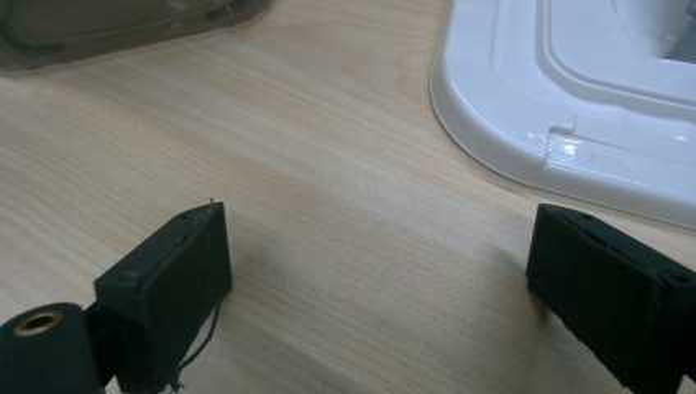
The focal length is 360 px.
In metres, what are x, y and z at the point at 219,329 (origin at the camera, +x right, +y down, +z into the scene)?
(-0.034, 0.035, 0.094)

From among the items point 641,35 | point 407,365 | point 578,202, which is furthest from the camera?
point 641,35

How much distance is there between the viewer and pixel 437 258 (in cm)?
10.3

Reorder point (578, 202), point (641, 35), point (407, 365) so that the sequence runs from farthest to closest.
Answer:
point (641, 35) > point (578, 202) > point (407, 365)

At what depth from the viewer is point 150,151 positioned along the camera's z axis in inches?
4.78

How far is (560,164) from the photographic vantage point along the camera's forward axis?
0.348 ft

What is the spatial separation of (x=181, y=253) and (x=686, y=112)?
0.511ft

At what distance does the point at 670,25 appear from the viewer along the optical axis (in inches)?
5.29

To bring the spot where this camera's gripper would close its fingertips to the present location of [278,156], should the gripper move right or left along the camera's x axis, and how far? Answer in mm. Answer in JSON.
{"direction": "left", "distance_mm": 32}

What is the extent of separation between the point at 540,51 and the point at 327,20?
0.283 ft

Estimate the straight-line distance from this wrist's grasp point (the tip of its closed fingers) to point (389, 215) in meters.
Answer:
0.005

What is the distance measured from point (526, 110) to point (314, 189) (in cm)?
7.2

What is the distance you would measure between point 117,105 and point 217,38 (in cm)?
4.8

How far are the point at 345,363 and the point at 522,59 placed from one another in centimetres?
12.0

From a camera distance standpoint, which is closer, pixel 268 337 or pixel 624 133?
pixel 268 337

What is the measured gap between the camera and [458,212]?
0.361ft

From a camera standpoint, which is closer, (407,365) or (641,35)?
(407,365)

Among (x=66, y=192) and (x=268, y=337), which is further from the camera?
(x=66, y=192)

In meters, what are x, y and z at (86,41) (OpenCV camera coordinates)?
(-0.106, -0.063, 0.144)

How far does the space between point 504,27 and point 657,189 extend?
78 millimetres

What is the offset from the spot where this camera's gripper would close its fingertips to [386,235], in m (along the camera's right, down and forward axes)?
(0.003, 0.005, -0.006)

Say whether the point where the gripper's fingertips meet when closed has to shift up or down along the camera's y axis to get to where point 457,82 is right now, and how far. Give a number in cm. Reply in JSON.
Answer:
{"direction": "up", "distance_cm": 4.4}

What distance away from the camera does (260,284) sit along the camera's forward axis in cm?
9.9

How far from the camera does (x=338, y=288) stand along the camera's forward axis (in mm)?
99

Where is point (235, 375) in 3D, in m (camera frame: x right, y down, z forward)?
(-0.028, 0.044, 0.088)

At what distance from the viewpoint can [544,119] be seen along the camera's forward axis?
111 mm

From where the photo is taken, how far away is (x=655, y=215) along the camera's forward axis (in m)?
0.107
